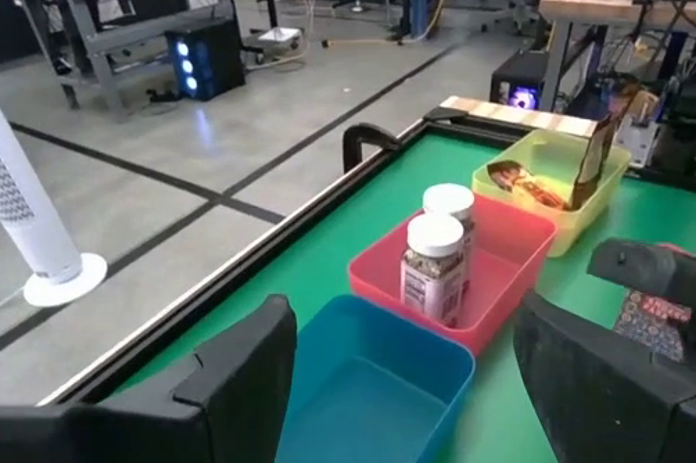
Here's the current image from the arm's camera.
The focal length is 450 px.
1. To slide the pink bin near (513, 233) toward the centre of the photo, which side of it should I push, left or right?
right
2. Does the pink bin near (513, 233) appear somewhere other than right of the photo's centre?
no
